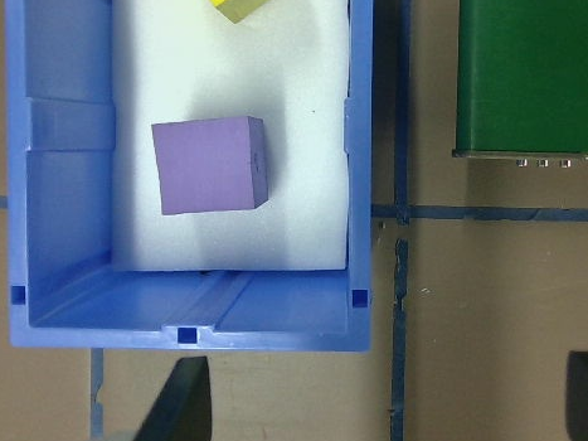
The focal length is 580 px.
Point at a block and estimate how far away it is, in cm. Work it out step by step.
Position in the image: (210, 160)
Edges: (207, 120), (213, 211)
Size in the image = sqrt((213 - 207)^2 + (211 - 120)^2) = 91 px
True size ≈ 5.6 cm
Depth = focal length * true size / size in the image = 580 * 5.6 / 91 = 35.7 cm
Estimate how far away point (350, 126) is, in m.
0.316
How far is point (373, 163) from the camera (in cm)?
44.9
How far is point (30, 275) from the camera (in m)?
0.325
